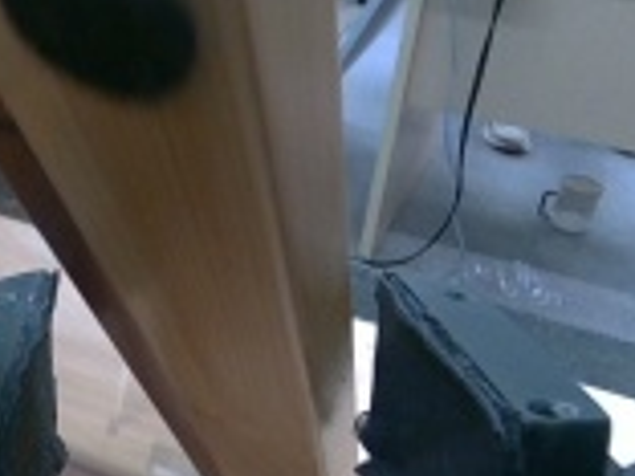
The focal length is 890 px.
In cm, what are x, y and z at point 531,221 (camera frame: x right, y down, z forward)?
(43.9, -3.1, 200.5)

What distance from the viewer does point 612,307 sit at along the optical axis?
1.754 metres

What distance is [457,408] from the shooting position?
0.083 m

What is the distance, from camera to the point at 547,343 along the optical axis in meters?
1.624

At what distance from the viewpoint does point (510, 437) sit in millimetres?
76

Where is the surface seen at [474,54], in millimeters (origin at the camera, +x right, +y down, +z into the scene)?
(249, -302, 1568)

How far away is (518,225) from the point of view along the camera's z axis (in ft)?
6.517

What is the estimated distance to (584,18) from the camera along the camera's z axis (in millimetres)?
1492

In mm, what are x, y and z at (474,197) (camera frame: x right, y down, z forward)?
(332, -86, 2067)

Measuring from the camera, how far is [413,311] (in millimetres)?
95

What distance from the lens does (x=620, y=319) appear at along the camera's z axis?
5.649 feet

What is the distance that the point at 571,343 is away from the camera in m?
1.634
